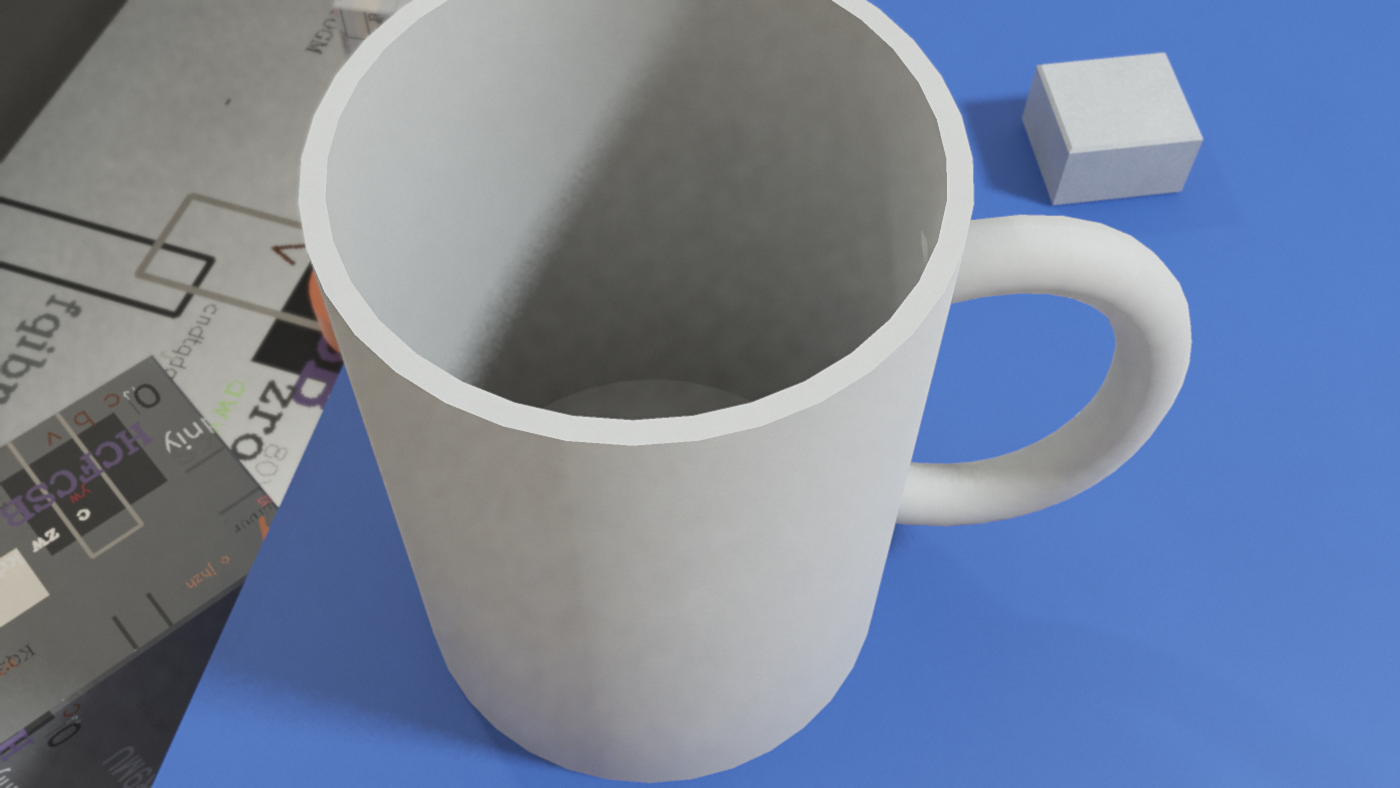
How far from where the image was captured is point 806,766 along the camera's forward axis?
239 millimetres

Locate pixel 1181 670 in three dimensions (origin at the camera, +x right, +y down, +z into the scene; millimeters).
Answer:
(80, 46, 249)

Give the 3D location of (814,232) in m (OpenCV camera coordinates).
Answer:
(0.017, -0.024, 0.223)

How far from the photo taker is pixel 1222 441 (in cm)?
27.3

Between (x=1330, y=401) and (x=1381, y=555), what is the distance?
3.2 centimetres

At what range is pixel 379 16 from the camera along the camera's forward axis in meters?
0.590

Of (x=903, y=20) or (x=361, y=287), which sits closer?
(x=361, y=287)

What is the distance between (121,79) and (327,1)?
9.7 cm

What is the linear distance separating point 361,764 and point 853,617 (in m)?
0.082

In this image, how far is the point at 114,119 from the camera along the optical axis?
64.7 cm

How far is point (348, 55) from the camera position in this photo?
61.2 centimetres

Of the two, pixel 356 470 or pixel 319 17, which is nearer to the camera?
pixel 356 470

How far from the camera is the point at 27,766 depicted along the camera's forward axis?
28.6cm

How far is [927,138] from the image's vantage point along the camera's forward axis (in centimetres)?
18.1

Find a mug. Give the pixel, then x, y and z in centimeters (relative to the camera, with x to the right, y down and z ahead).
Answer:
(670,290), at (-0.5, -1.7, 25.2)

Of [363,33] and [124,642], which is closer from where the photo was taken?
[124,642]

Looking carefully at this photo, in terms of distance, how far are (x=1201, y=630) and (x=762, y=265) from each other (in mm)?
97

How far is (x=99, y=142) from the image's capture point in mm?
640
